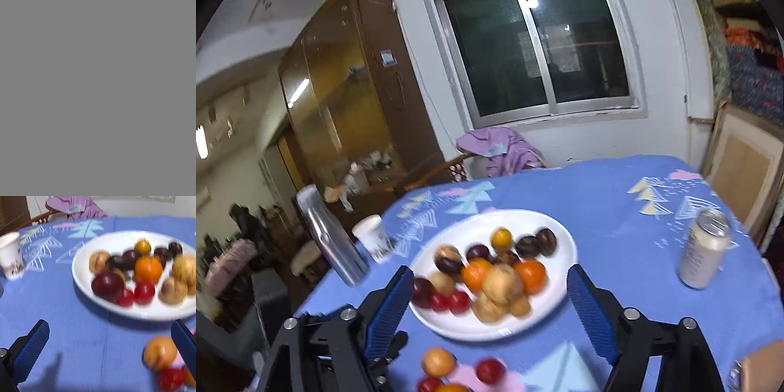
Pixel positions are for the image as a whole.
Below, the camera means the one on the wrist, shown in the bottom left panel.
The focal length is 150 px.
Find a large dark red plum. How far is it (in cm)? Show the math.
Pixel: (107, 285)
Edge pixels: (94, 278), (123, 292)
Size in the image = √((123 - 94)² + (292 - 278)²) = 32 px
True size ≈ 3.9 cm
Depth = focal length × true size / size in the image = 150 × 3.9 / 32 = 18.3 cm
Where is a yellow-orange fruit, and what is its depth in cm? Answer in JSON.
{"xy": [159, 353], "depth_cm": 13.9}
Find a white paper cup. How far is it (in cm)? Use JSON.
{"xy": [8, 255], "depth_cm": 24.3}
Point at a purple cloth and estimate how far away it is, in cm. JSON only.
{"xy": [75, 206], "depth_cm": 95.3}
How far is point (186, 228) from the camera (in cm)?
48.5
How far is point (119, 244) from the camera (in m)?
0.34
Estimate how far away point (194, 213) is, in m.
1.28
